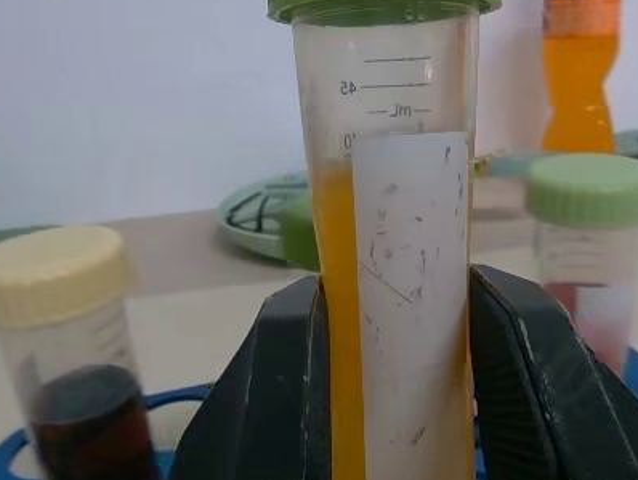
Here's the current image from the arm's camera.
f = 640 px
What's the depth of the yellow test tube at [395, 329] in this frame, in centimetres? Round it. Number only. 9
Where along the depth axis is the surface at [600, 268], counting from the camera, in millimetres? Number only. 162
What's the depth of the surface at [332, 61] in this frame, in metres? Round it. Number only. 0.09
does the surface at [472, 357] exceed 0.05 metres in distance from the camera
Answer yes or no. Yes.
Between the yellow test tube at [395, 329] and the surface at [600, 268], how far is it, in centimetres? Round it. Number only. 10
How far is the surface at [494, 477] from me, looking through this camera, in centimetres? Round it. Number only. 8
